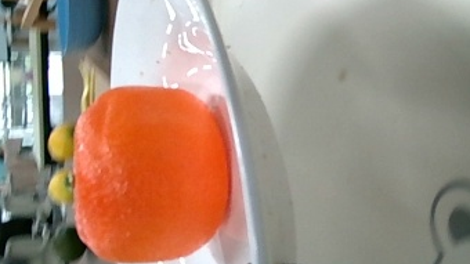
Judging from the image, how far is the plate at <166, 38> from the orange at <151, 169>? Around 76 millimeters
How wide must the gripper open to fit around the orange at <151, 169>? Around 55 millimeters
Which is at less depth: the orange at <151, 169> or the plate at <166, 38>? The orange
